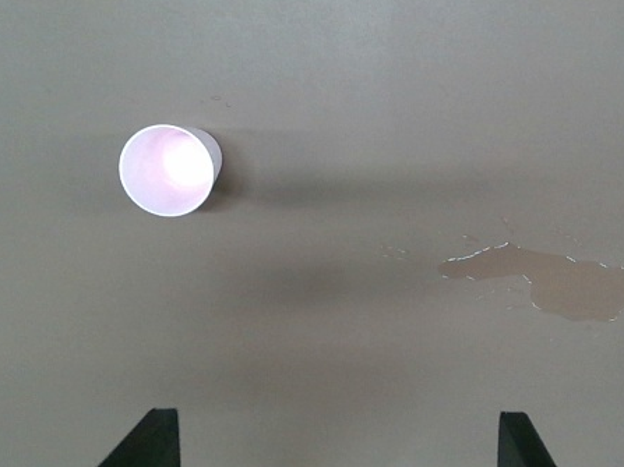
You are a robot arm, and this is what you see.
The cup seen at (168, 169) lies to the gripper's left.
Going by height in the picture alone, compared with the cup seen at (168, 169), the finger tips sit lower.
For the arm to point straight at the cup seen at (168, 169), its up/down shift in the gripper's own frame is 0.079 meters up.
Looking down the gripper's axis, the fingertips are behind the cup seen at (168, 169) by 0.352 meters.
